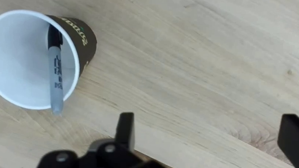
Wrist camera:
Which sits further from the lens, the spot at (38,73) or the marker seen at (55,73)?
the spot at (38,73)
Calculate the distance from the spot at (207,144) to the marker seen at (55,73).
approx. 8.7 inches
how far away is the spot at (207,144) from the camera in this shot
approx. 14.5 inches
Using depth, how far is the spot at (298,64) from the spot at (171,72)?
approx. 6.1 inches
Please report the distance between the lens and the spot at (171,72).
approx. 13.5 inches
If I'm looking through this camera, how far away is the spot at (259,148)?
approx. 14.2 inches
